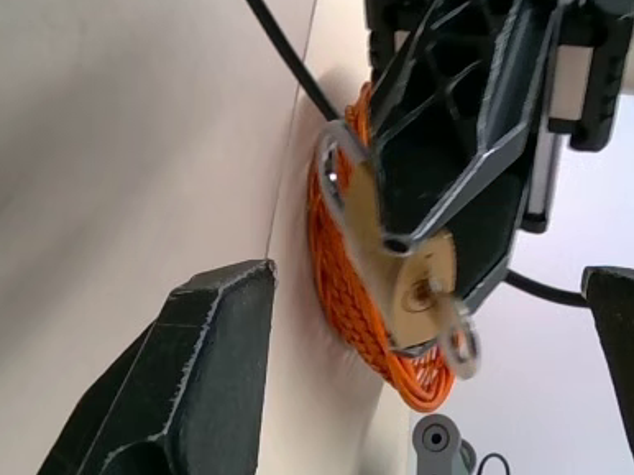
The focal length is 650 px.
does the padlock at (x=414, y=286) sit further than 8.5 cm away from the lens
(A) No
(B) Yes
(B) Yes
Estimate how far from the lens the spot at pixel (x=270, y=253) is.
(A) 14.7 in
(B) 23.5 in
(A) 14.7 in
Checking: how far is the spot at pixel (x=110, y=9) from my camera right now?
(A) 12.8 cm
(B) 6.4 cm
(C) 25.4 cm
(C) 25.4 cm
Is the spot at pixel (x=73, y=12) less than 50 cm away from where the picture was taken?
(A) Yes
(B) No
(A) Yes
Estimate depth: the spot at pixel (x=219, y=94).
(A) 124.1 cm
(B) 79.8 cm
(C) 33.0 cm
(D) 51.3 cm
(C) 33.0 cm
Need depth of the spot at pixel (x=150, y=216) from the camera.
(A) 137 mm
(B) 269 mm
(B) 269 mm
